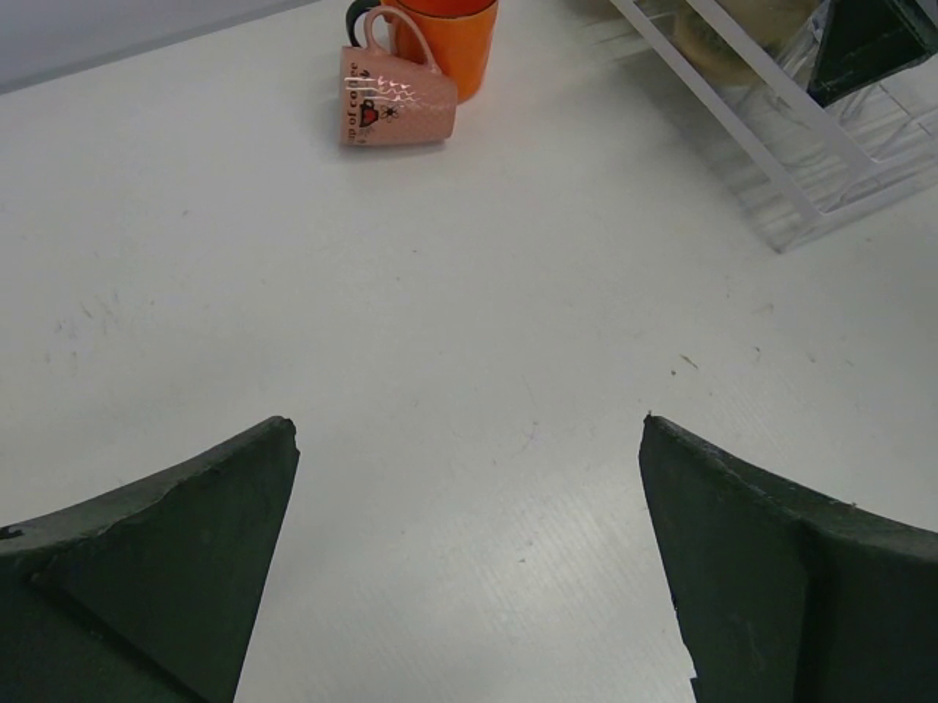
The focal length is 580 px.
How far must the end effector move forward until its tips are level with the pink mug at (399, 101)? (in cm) approx. 33.5 centimetres
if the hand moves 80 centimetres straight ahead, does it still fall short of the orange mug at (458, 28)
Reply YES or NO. NO
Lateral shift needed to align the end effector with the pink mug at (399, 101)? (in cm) 5.7 centimetres to the left
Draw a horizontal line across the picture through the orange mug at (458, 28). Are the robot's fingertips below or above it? below
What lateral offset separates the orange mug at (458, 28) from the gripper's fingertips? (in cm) 1.4 centimetres to the left
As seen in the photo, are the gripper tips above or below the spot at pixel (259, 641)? above
